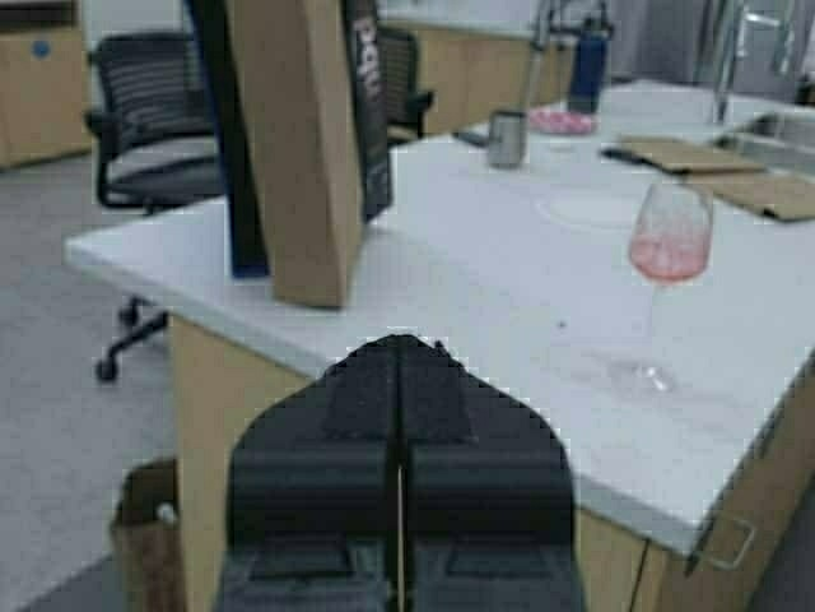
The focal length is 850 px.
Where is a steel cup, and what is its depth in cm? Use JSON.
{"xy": [506, 138], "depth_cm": 163.8}
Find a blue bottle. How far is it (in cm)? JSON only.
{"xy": [587, 70], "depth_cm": 216.9}
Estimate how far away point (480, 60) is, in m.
4.669
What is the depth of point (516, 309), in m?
1.096
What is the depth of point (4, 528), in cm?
194.4
